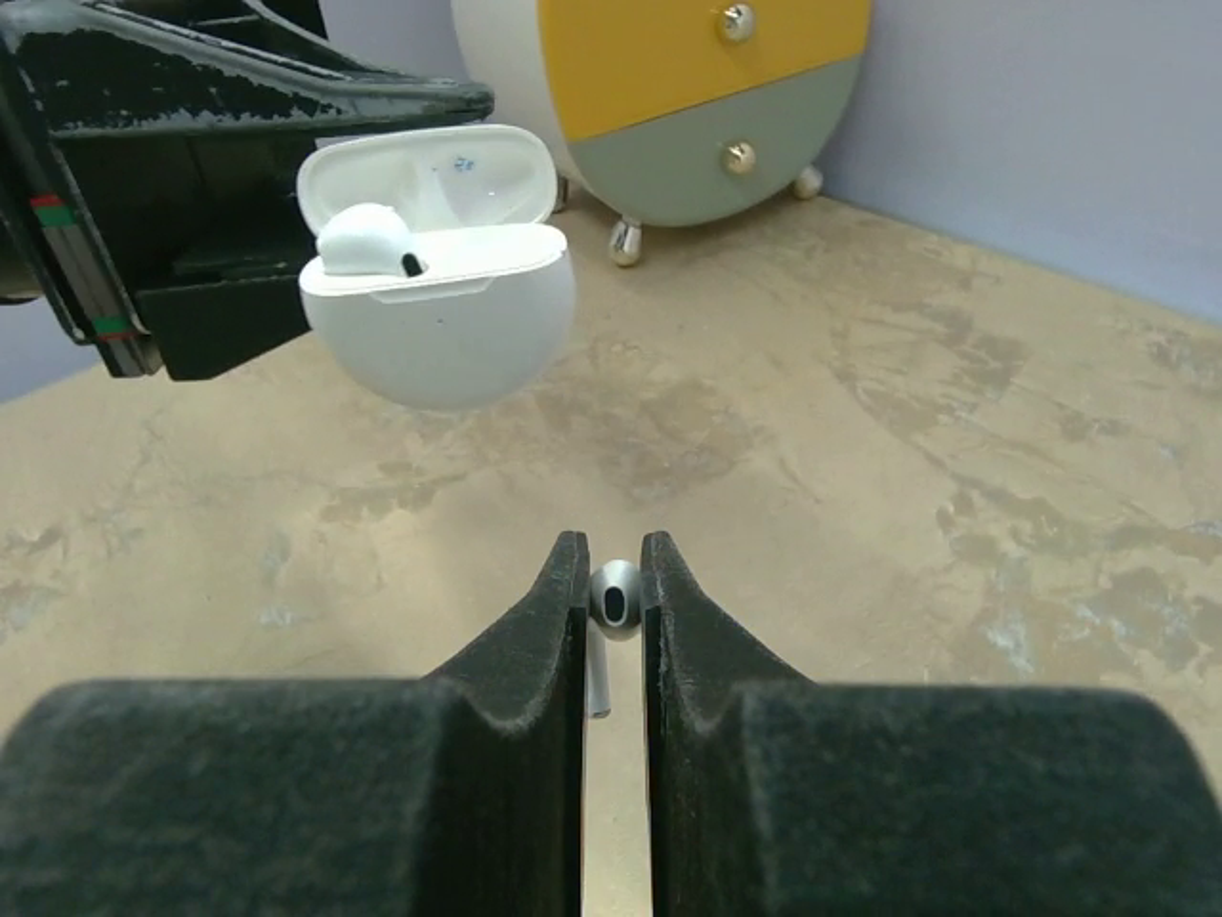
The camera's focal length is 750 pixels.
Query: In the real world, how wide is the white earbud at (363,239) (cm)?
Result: 1.6 cm.
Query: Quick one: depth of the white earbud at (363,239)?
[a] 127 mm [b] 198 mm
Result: [a]
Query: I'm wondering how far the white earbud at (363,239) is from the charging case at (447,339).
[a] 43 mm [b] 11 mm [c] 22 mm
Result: [c]
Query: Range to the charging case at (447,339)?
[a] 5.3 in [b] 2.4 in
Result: [a]
